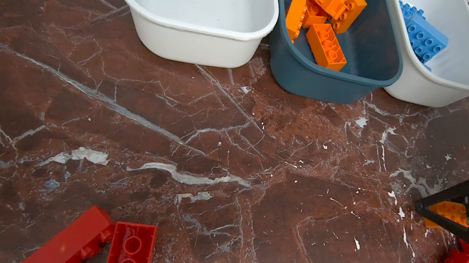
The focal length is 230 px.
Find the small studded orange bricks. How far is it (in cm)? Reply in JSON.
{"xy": [325, 41], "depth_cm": 31.7}
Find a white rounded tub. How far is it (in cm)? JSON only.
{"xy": [191, 42], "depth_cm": 23.4}
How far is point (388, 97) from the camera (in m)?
0.35
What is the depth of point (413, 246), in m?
0.28
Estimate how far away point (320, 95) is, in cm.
28.8
